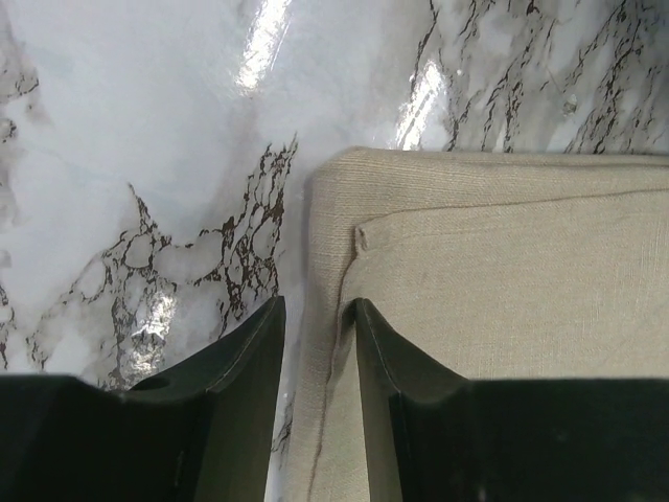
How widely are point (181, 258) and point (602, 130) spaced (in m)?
0.18

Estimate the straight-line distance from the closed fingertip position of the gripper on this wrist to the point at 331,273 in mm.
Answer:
14

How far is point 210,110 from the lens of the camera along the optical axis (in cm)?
13.8

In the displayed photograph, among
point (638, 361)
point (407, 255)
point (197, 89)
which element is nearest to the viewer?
point (197, 89)

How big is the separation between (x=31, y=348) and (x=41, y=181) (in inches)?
2.31

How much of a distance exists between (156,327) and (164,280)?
18 mm

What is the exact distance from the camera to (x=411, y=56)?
0.492 ft

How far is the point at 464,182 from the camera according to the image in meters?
0.16

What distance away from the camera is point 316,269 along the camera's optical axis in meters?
0.15

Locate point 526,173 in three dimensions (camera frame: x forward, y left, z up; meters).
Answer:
(0.160, -0.074, 0.033)

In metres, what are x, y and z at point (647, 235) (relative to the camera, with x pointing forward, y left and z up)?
(0.183, -0.141, 0.009)

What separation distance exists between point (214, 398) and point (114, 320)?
0.332 feet

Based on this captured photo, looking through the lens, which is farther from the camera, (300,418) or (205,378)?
(300,418)

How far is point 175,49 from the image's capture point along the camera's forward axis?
131 mm

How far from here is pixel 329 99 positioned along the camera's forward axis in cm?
14.6

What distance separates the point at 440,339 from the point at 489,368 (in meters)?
0.03

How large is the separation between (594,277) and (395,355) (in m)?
0.14

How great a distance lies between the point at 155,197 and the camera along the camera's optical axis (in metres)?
0.14

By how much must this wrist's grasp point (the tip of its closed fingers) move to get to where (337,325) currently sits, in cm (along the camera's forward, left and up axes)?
(1.1, -0.6, -0.8)

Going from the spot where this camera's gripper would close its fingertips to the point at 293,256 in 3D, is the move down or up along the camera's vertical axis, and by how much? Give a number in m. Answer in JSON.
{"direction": "up", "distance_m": 0.018}

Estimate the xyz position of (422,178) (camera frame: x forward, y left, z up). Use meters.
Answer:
(0.152, -0.032, 0.029)

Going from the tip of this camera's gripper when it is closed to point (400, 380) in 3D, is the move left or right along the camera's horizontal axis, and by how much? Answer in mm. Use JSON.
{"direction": "right", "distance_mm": 18}

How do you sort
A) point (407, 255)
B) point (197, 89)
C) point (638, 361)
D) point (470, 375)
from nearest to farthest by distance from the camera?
point (197, 89)
point (407, 255)
point (470, 375)
point (638, 361)

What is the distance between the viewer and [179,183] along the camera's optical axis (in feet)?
0.46

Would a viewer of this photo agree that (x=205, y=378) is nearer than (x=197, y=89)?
Yes

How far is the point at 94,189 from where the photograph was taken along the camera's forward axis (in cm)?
13.4

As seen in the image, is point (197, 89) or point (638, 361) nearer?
point (197, 89)
